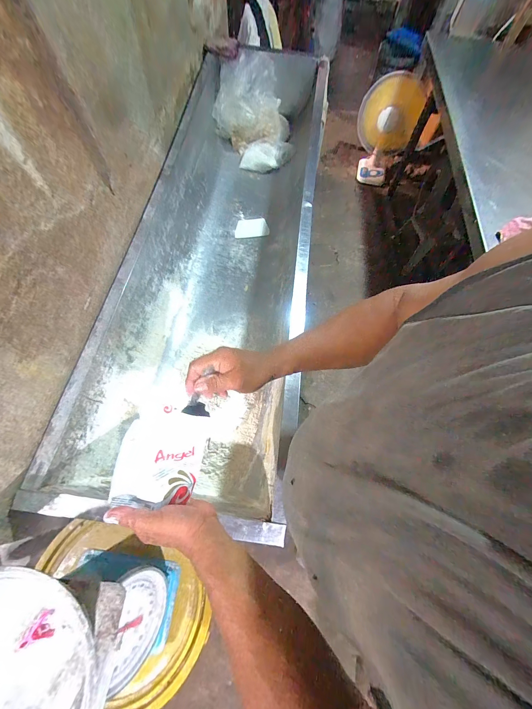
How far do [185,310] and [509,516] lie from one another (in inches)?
39.23

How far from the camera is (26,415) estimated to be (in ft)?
1.769

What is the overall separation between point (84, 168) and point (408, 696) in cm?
90.4

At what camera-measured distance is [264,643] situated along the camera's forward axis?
0.267 metres

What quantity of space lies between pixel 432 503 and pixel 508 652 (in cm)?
6.6

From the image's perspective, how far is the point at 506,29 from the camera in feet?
4.267

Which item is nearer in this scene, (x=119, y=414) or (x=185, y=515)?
(x=185, y=515)

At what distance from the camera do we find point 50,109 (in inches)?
19.93

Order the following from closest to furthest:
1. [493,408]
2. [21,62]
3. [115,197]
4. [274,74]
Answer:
[493,408], [21,62], [115,197], [274,74]

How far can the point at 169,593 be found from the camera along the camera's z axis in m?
0.652

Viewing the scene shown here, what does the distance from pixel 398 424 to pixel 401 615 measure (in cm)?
12.2

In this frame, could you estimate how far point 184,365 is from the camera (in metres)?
0.920

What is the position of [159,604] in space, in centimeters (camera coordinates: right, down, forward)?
(-25.1, 58.7, 62.6)

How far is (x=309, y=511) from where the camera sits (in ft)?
1.005

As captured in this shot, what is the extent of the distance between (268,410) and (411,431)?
58.3 cm

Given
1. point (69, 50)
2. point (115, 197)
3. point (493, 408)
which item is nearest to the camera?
point (493, 408)

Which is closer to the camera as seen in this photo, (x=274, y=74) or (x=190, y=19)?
(x=190, y=19)

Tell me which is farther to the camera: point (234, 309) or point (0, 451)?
point (234, 309)

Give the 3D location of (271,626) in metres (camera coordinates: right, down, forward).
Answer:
(0.005, 0.287, 0.281)

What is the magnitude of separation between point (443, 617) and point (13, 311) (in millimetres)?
685

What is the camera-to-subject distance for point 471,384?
0.594 ft

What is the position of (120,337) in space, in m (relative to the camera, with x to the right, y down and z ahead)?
(-0.402, -0.047, 0.739)

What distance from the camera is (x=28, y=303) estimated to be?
509mm
